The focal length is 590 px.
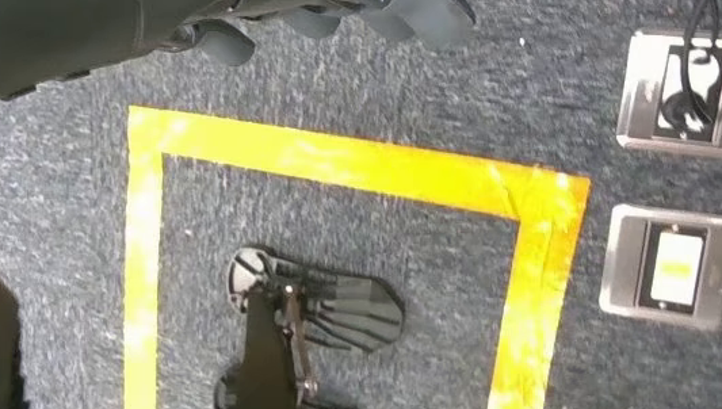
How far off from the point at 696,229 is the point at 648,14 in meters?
0.207

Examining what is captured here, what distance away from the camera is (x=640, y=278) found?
0.601m

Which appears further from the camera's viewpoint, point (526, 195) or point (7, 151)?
point (7, 151)

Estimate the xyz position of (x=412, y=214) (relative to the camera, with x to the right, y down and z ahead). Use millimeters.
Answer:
(55, 10, 661)

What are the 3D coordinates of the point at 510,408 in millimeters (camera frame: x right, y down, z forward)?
(163, 225, 678)

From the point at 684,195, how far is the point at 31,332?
0.935m

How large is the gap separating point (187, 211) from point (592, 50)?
0.516m

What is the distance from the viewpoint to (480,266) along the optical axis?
0.652 metres

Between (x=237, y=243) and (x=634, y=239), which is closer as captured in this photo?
(x=634, y=239)

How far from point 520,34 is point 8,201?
78.2cm

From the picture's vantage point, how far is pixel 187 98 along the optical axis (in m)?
0.722

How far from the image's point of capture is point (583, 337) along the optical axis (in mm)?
634

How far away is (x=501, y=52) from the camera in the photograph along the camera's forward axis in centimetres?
59.2

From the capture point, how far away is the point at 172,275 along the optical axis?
795 millimetres

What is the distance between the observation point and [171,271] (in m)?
0.795

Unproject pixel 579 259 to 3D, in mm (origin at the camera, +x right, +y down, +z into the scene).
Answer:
(219, 54, 616)

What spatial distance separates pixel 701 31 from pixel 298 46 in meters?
0.397

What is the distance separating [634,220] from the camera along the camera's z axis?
23.23 inches

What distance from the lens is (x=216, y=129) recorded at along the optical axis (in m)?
0.718

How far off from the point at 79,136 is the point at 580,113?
648mm
